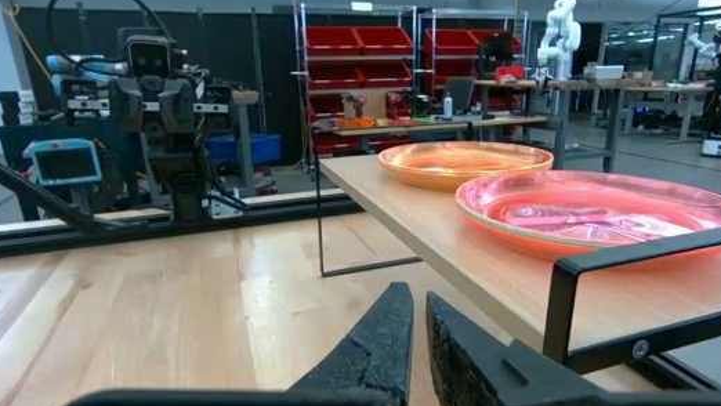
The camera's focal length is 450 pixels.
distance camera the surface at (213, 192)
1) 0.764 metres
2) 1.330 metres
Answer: 1
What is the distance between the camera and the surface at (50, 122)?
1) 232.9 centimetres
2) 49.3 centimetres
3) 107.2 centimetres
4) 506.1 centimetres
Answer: 1
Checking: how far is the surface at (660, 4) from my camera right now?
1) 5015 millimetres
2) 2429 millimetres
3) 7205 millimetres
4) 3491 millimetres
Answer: 1
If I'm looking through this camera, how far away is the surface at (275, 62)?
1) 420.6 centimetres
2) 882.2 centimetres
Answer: 1
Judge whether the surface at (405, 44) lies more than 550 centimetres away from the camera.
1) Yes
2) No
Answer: 2
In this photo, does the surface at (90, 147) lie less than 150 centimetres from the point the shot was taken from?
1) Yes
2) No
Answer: 2
